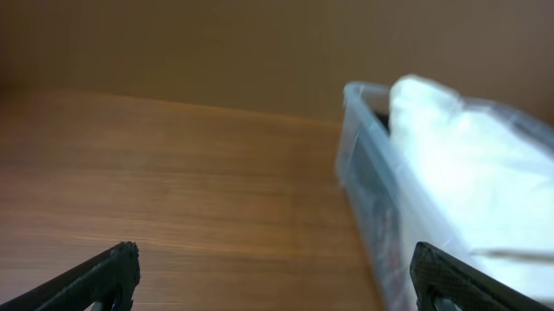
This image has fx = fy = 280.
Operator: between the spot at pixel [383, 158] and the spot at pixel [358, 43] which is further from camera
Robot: Probably the spot at pixel [358, 43].
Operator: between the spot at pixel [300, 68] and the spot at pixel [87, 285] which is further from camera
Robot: Probably the spot at pixel [300, 68].
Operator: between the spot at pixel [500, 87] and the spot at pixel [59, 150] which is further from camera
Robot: Probably the spot at pixel [500, 87].
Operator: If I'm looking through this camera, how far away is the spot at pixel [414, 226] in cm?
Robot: I'd say 22.7 centimetres.
